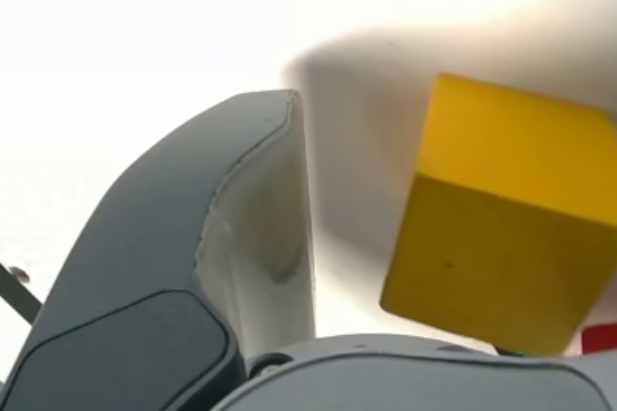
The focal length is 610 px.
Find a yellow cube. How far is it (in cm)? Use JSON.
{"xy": [511, 214], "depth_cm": 11.1}
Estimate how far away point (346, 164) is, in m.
0.166
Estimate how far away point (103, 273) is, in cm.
7.9
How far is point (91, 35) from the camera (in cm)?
16.7
